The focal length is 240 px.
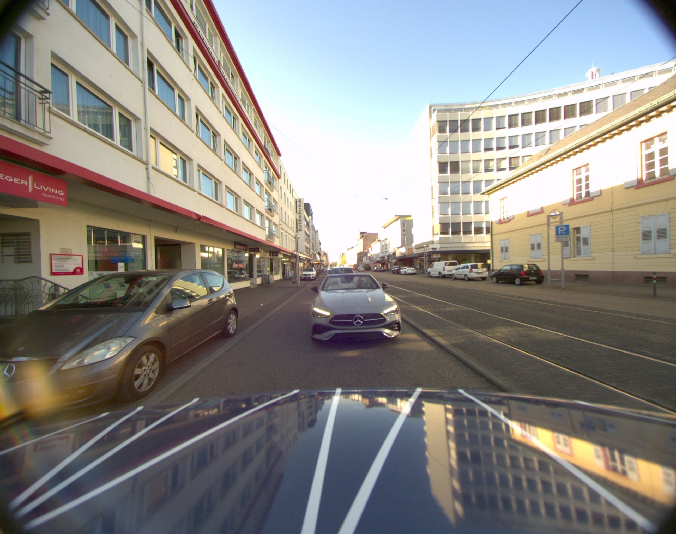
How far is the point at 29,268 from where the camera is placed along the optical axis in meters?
5.19

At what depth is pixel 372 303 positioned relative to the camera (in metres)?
4.96

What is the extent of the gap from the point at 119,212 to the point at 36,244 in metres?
1.87

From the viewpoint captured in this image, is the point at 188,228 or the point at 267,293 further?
the point at 267,293

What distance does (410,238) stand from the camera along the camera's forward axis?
5749 cm

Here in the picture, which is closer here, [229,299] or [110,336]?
[110,336]

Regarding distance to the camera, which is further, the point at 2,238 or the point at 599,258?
the point at 599,258

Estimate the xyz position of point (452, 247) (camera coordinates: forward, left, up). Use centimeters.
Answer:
(3748, -1790, 353)

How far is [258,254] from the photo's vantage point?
2014 centimetres

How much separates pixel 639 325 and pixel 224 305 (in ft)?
32.1

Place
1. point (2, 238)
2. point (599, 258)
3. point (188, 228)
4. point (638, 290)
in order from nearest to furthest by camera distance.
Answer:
point (2, 238), point (188, 228), point (638, 290), point (599, 258)

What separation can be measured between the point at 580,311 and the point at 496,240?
752 inches

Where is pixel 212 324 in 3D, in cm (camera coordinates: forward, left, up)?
(461, 246, -106)

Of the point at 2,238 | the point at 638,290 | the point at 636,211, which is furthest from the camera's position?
the point at 636,211

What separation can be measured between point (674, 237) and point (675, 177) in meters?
2.89

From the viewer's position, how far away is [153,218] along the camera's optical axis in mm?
7541

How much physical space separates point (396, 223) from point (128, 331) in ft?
203

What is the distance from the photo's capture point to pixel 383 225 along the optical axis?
3011 inches

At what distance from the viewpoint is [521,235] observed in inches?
819

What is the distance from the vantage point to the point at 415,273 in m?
41.1

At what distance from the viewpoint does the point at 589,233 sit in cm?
1528

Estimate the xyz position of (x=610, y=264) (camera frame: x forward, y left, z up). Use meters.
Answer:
(14.23, -16.23, 0.33)

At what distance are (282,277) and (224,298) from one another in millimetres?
24767
